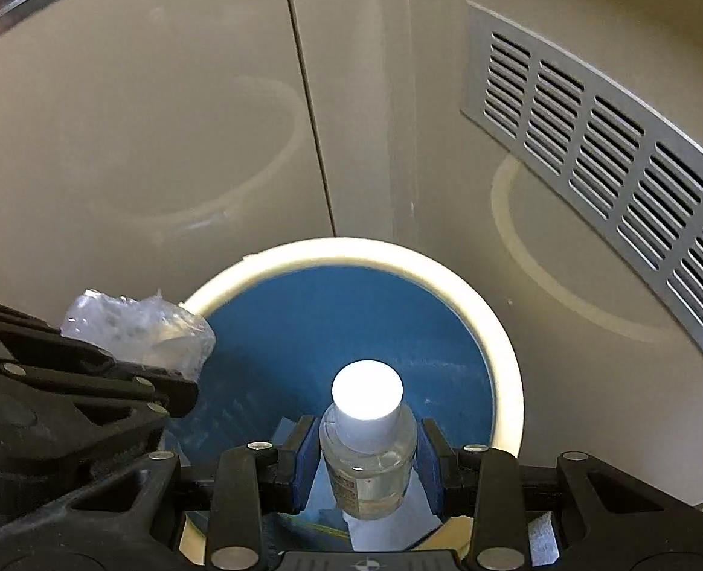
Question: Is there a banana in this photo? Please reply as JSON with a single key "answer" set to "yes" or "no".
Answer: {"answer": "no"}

Question: How far away does the grey slotted vent grille near (x=633, y=172) sit from the point where this was shot (centimetres)?
Answer: roughly 17.8cm

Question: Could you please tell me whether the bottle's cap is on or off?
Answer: The bottle's white cap is on.

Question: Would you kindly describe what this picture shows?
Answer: A black gripper holds a clear bottle with a white cap over a round blue bin with a cream rim, with some crumpled clear plastic to the left and beige walls with a grey slotted vent behind.

